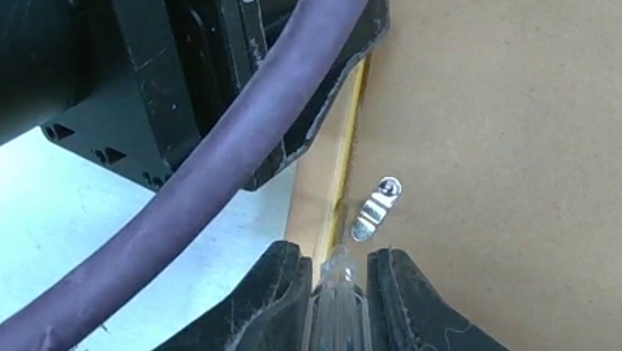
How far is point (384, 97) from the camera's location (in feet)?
0.765

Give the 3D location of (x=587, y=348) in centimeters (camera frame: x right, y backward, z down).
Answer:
(9.1, -21.6, 5.7)

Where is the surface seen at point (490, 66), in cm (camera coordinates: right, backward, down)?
(6.1, -22.6, -3.7)

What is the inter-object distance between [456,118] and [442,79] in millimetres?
14

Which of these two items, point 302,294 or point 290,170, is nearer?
point 302,294

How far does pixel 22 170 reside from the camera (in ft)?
0.859

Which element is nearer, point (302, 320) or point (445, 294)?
point (302, 320)

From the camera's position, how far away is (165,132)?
0.133 metres

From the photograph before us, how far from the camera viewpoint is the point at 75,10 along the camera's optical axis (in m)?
0.121

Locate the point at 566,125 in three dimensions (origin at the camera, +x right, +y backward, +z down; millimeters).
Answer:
(86, -220, -17)

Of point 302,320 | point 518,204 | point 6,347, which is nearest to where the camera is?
point 6,347

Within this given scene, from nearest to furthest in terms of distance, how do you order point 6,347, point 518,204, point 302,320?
point 6,347 → point 302,320 → point 518,204

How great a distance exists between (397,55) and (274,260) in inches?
4.90

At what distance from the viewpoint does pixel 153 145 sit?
0.442ft

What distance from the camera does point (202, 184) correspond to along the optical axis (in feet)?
0.292

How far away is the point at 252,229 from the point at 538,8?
12.5 cm

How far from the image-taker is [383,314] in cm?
10.1

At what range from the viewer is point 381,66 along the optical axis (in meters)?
0.234

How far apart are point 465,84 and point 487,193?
3.8 centimetres

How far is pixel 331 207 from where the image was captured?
0.766 feet

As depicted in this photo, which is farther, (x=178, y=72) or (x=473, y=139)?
(x=473, y=139)

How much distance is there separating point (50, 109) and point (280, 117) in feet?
0.212

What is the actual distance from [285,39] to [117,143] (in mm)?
71
